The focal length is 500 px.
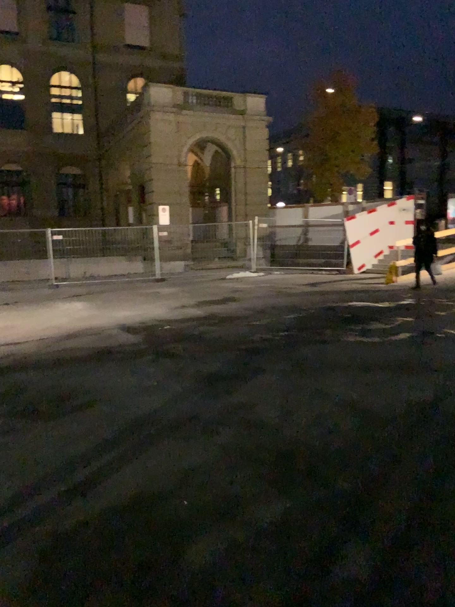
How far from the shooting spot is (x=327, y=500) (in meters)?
2.78

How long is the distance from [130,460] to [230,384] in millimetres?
1704

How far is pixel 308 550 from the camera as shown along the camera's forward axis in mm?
2336

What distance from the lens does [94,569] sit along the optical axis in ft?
7.56

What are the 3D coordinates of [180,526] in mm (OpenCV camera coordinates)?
(-240, 1185, 2602)

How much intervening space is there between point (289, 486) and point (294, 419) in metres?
1.04

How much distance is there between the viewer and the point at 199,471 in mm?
3195

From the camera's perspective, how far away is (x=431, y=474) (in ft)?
9.87

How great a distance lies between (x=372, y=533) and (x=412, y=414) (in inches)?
65.1

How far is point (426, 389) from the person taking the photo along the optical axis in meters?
4.48

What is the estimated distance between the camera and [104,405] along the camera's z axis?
14.7ft

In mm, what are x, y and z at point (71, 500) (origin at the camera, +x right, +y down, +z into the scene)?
(-898, 1175, 2910)

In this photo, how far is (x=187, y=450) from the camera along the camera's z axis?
3514 mm

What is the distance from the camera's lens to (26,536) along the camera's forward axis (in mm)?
2580

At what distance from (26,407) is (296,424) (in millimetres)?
2396

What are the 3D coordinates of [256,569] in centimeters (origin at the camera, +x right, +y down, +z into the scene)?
(13, 122, 226)
